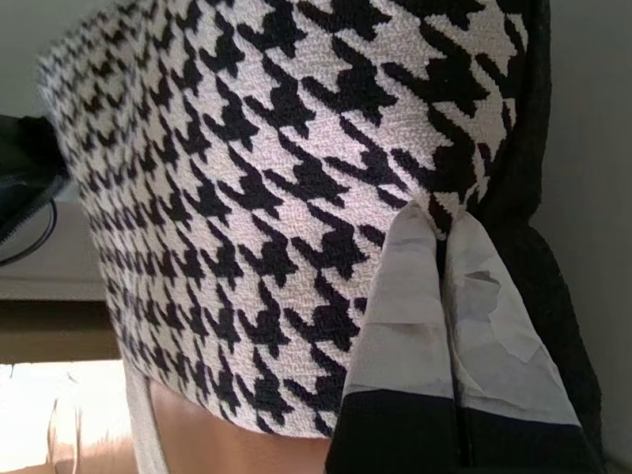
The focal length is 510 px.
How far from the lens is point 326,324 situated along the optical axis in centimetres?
17.9

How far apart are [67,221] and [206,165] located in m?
0.404

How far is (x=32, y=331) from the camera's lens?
0.684 meters

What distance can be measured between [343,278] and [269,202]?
1.73 inches

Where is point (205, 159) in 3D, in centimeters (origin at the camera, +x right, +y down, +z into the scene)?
(-4.6, -3.3, 22.5)

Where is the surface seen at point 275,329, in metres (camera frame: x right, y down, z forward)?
(-0.014, 0.035, 0.196)

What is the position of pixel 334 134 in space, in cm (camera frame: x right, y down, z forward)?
(0.7, -3.4, 17.1)

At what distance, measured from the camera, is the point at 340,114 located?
0.167m

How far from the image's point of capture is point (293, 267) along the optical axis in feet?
0.627

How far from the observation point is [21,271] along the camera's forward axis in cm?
55.6

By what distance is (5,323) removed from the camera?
26.77 inches

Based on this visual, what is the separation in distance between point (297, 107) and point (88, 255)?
472 millimetres

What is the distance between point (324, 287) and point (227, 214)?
0.189 ft

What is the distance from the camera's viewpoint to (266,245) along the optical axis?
0.200m

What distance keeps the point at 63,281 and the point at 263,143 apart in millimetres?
457

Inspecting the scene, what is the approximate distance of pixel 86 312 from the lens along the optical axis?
2.409 feet

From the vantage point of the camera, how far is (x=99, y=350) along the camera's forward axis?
0.726m

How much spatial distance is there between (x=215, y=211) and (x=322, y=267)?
0.062 meters

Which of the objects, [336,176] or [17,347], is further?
[17,347]
